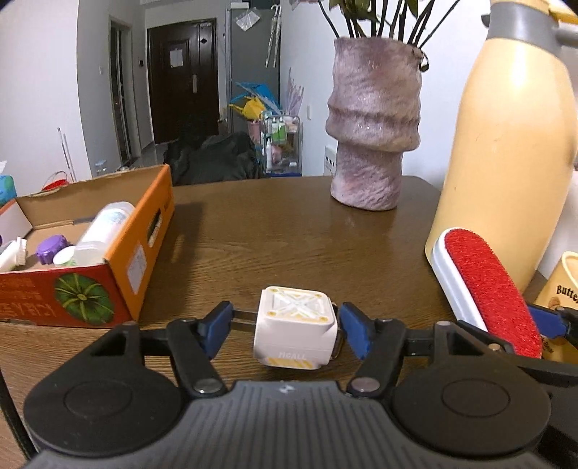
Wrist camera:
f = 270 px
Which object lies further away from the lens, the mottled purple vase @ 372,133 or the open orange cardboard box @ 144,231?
The mottled purple vase is further.
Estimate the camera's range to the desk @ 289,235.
Approximately 33 cm.
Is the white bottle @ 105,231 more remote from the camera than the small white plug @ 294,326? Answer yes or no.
Yes
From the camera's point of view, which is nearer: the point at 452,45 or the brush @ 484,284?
The brush @ 484,284 is nearer the lens.
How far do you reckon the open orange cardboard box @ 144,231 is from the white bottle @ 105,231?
They're about 4 cm apart.
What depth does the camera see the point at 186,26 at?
I'd say 307 cm.
